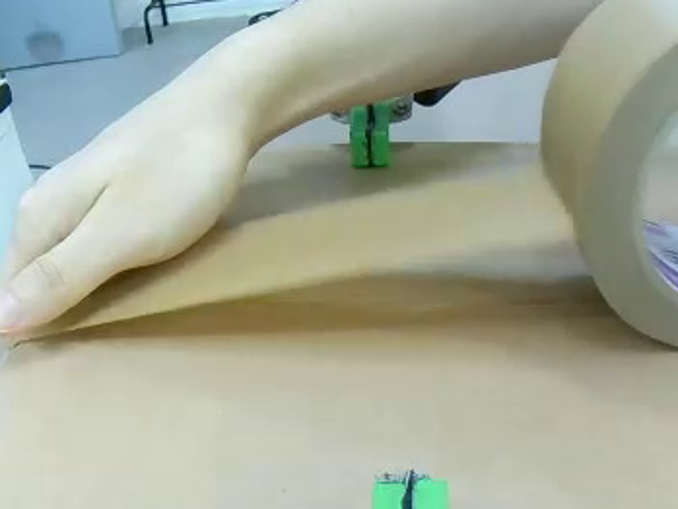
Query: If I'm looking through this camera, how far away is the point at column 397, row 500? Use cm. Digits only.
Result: 13.0
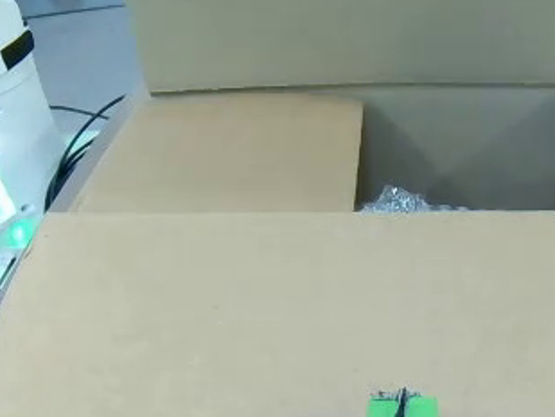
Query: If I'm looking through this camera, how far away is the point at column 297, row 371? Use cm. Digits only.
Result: 17.7
